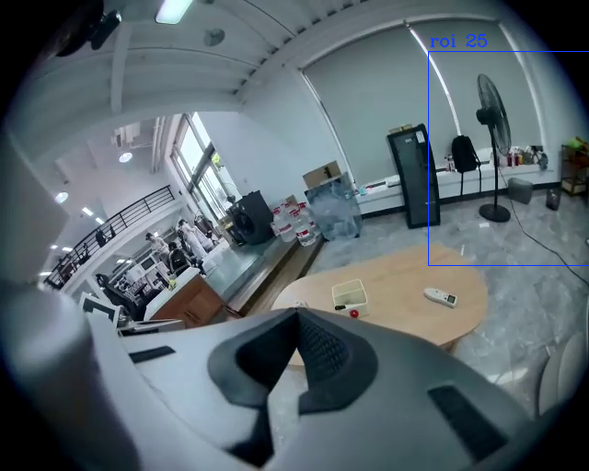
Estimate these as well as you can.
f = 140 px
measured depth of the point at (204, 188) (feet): 14.2
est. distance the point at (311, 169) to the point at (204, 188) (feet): 13.9
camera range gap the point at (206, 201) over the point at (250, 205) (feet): 7.8
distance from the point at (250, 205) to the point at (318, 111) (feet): 6.0
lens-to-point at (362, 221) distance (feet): 6.8
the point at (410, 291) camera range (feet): 1.5
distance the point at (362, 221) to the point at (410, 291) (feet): 5.9
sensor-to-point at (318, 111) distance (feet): 5.1
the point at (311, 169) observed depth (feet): 6.9
